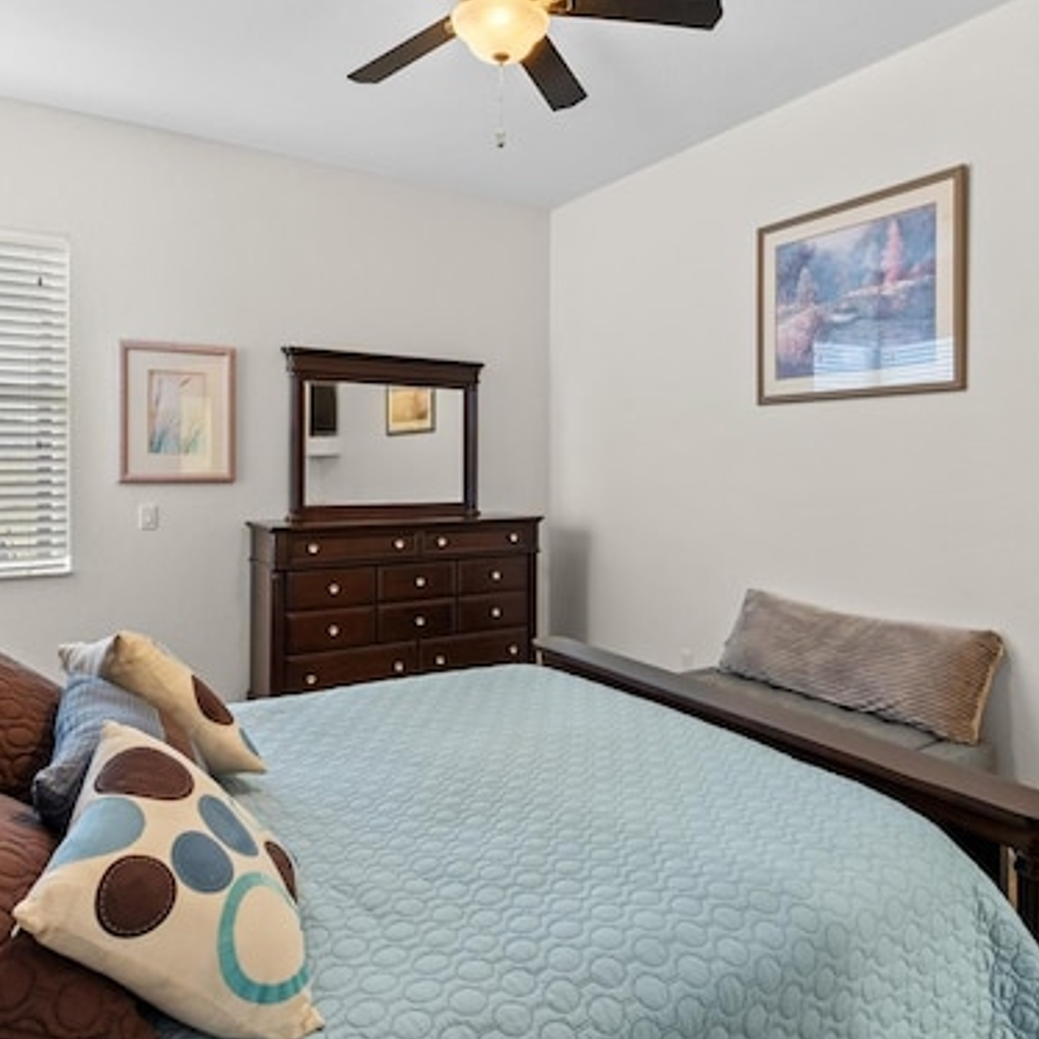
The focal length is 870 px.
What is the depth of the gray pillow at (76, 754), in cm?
136.1
